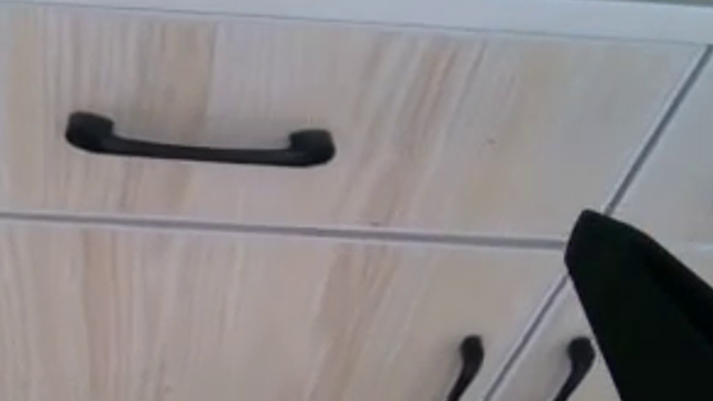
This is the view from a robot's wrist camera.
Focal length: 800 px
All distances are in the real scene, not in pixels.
The distance from the spot at pixel column 208, row 174 to the spot at pixel column 282, row 67 is 6.8 cm.
A string stretched from the spot at pixel column 157, row 13 to the spot at pixel column 450, row 86 would measure 12.8 cm.
Out of the spot at pixel column 465, row 84 and the spot at pixel column 421, row 343, closest to the camera is the spot at pixel column 465, row 84.
The spot at pixel column 208, row 174 lies at roughly 38.1 cm from the camera.
The Euclidean distance from the spot at pixel column 421, row 343 to the spot at pixel column 470, row 297 measures 4.9 cm.
The distance from the camera to the spot at pixel column 157, row 13 is 31.8 cm.
